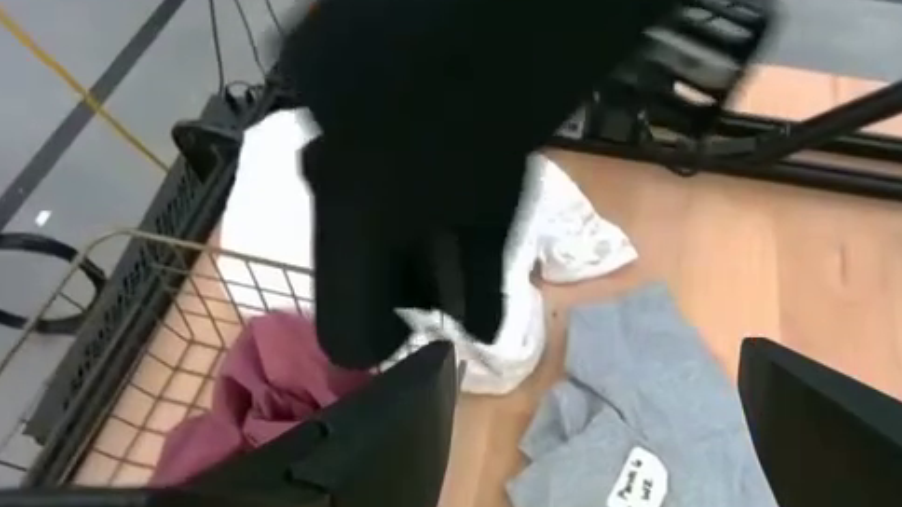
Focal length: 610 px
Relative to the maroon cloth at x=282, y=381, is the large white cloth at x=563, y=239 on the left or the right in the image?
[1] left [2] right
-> 2
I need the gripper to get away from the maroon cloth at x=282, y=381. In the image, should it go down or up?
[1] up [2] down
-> 1
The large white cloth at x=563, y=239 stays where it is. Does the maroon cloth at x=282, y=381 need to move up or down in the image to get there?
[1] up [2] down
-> 1
